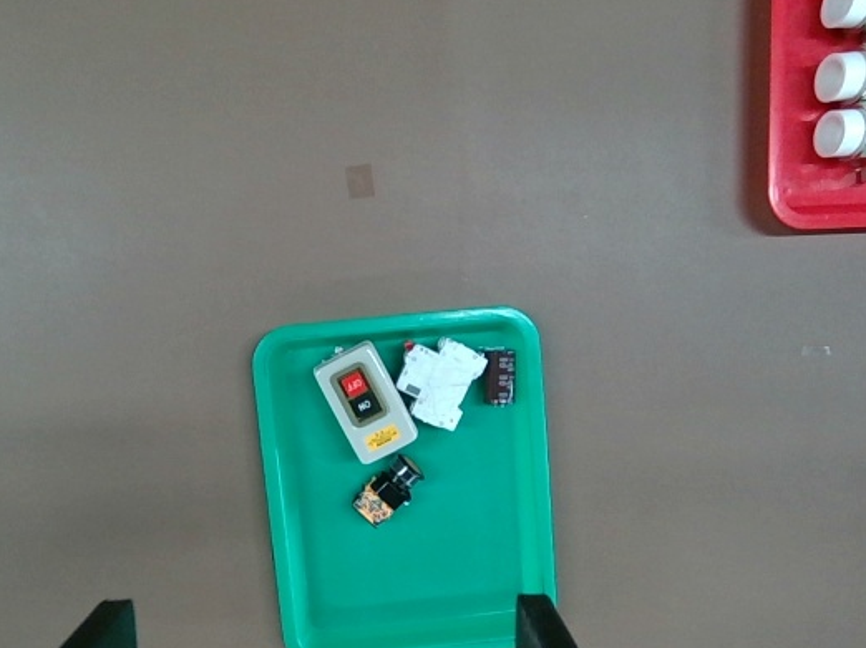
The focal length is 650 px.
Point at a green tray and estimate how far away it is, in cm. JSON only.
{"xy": [425, 584], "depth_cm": 63.4}
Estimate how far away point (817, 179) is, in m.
0.596
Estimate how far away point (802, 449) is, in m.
0.635
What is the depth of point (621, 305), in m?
0.612
